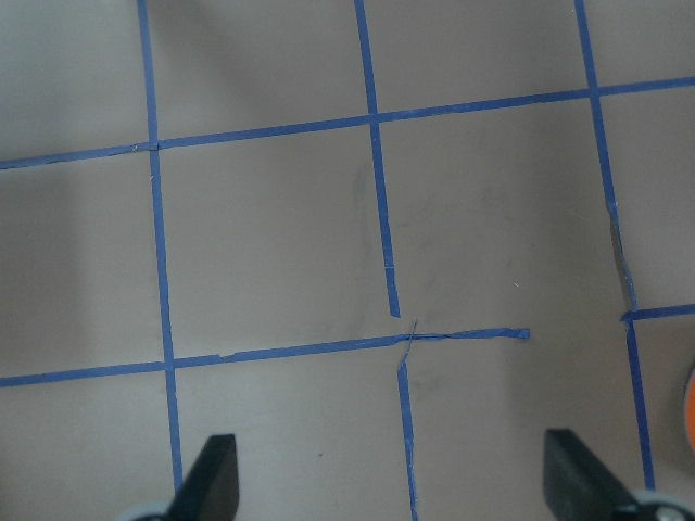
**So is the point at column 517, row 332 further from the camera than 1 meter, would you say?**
Nope

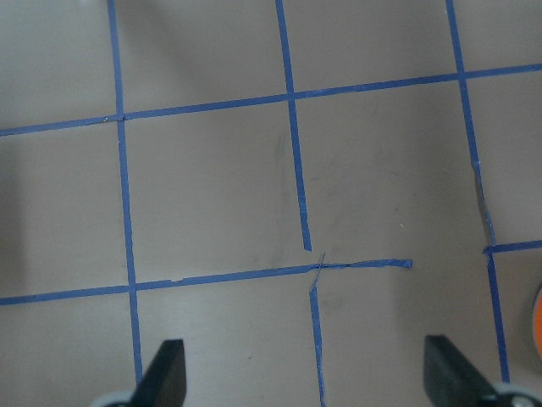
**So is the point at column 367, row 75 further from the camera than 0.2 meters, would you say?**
Yep

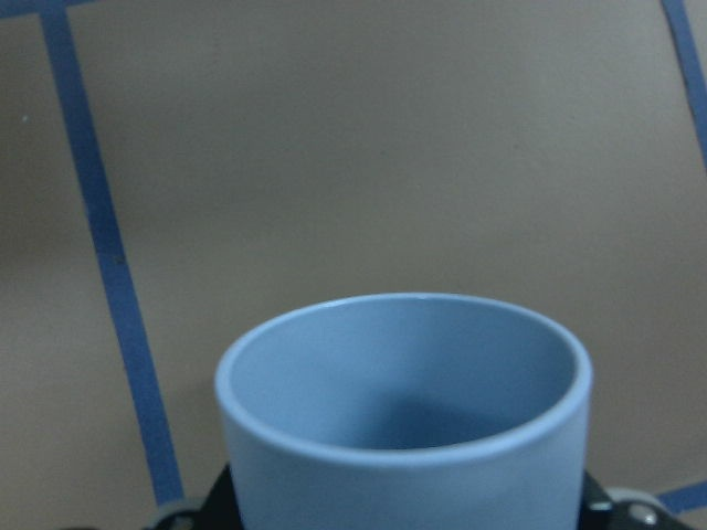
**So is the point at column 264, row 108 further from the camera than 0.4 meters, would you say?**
Nope

